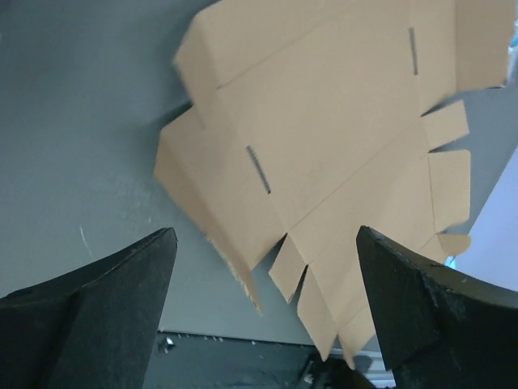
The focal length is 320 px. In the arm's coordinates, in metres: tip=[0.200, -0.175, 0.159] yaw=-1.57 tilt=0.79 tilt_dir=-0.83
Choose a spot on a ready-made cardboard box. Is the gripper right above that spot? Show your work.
Ready-made cardboard box: pixel (304, 142)
Going straight down, the gripper lands at: (161, 167)
Offset right in the image ≈ 0.156 m
Offset up in the image ≈ 0.001 m
Image right, in the arm's axes = (cos(yaw), sin(yaw)) = (cos(-1.57), sin(-1.57)) = (0.001, -1.000)
Image up, in the arm's axes = (-sin(yaw), cos(yaw)) = (1.000, 0.001)
Move = offset right × image right + offset up × image up = 0.156 × (0.001, -1.000) + 0.001 × (1.000, 0.001) = (0.001, -0.156) m
Target = tip + move = (0.200, -0.175) + (0.001, -0.156) = (0.201, -0.331) m
Distance to move = √(0.001² + (-0.156)²) = 0.156 m
Lined up (within 0.02 m)? 0.156 ≥ 0.02, so no
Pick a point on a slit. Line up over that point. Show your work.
Slit: pixel (248, 147)
Going straight down, the gripper lands at: (161, 167)
Offset right in the image ≈ 0.085 m
Offset up in the image ≈ 0.005 m
Image right, in the arm's axes = (cos(yaw), sin(yaw)) = (cos(-1.57), sin(-1.57)) = (0.001, -1.000)
Image up, in the arm's axes = (-sin(yaw), cos(yaw)) = (1.000, 0.001)
Move = offset right × image right + offset up × image up = 0.085 × (0.001, -1.000) + 0.005 × (1.000, 0.001) = (0.005, -0.085) m
Target = tip + move = (0.200, -0.175) + (0.005, -0.085) = (0.205, -0.260) m
Distance to move = √(0.005² + (-0.085)²) = 0.085 m
Lined up before moving (within 0.02 m)? 0.085 ≥ 0.02, so no
